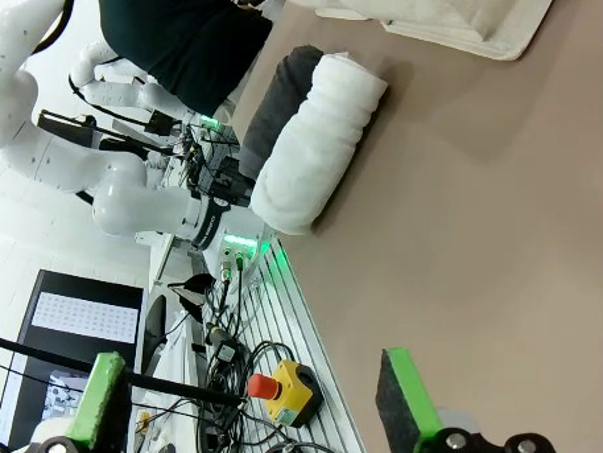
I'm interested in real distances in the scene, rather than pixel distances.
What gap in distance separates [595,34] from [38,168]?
99.6cm

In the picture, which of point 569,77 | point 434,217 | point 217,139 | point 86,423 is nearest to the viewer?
point 86,423

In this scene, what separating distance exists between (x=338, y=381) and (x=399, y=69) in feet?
1.134

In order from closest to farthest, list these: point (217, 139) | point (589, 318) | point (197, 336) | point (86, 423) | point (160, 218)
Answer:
point (86, 423) → point (589, 318) → point (160, 218) → point (197, 336) → point (217, 139)

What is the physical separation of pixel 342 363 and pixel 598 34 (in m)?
0.359

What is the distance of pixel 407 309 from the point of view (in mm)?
386

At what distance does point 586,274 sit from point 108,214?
2.985ft

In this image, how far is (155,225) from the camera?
103.3 centimetres

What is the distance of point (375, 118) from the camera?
0.533 meters

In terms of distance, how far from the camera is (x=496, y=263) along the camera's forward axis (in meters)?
0.315

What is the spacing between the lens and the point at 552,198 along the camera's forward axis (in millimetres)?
286

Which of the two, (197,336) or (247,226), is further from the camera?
(197,336)

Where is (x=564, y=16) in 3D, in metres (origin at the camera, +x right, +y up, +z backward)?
(0.206, 0.162, -0.306)

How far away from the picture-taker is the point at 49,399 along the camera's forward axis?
1.050 m

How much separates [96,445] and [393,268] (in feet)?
1.140

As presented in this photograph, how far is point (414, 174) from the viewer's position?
0.435 metres

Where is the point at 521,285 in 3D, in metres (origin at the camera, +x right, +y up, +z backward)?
(0.145, -0.038, -0.289)

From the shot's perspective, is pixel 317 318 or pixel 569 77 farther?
pixel 317 318

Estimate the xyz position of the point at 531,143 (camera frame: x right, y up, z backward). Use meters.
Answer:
(0.167, 0.061, -0.315)

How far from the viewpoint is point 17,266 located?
137.18 inches

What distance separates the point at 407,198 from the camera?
43.6cm

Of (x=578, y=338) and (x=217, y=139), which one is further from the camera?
(x=217, y=139)

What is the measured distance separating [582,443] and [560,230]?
131 millimetres
